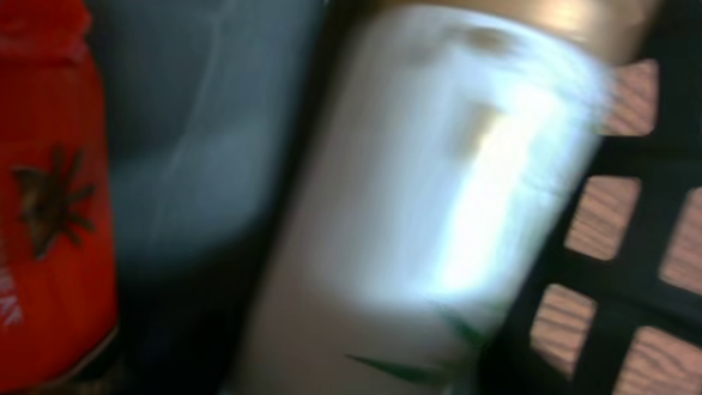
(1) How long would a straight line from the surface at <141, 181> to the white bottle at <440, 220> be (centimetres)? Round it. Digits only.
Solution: 7
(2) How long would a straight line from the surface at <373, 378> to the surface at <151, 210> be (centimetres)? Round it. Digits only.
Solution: 6
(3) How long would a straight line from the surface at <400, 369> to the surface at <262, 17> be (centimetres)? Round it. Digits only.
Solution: 8
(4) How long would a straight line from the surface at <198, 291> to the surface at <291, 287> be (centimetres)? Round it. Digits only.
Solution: 4
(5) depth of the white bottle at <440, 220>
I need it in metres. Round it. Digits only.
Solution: 0.07
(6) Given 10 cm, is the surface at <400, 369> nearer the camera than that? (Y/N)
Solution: Y
